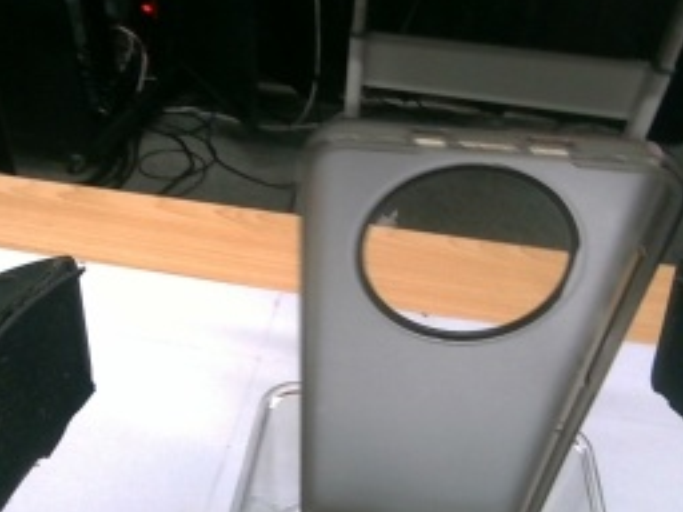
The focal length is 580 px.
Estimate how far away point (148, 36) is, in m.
1.831
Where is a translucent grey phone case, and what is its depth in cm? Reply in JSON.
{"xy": [446, 412], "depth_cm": 17.2}
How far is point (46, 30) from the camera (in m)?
1.362
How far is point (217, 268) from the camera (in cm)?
36.1
